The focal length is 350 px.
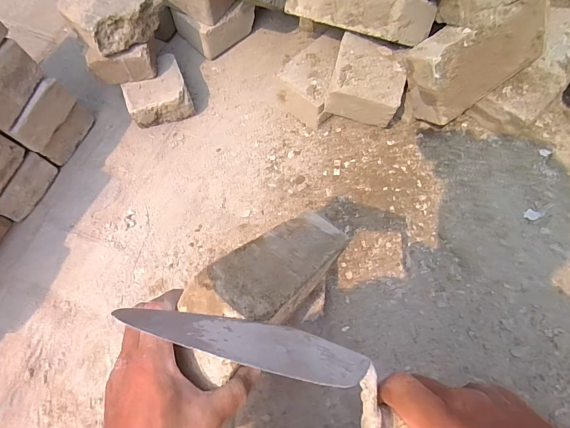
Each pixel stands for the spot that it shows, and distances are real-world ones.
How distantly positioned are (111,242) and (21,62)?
27.1 cm

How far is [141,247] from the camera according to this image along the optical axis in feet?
1.81

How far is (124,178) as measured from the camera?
587mm

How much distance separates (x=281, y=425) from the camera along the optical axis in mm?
455

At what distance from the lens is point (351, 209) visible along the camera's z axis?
1.843ft

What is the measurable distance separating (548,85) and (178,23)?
0.64 m

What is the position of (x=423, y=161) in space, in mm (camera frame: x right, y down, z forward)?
(231, -87, 584)

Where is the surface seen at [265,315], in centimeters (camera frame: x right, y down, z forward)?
(-1.3, 7.0, 24.2)

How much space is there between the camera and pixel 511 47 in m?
0.48

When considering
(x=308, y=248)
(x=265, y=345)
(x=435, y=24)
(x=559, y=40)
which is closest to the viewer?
(x=265, y=345)

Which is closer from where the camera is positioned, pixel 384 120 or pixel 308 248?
pixel 308 248

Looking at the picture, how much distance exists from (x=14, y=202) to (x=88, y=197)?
0.10m

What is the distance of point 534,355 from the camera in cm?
46.0

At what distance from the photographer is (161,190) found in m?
0.58

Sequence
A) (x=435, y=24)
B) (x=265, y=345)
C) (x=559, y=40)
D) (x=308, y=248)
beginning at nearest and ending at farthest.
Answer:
(x=265, y=345) < (x=308, y=248) < (x=435, y=24) < (x=559, y=40)

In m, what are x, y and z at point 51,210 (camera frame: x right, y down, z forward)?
(-0.374, -0.005, 0.563)

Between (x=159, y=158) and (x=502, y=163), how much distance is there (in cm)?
57.0

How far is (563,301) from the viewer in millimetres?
478

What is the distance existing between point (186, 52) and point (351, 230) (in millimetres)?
469

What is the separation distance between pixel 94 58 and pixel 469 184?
0.61 metres

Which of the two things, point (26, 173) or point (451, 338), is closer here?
point (451, 338)

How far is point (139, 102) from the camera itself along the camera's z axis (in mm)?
572

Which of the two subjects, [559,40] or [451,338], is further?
[559,40]
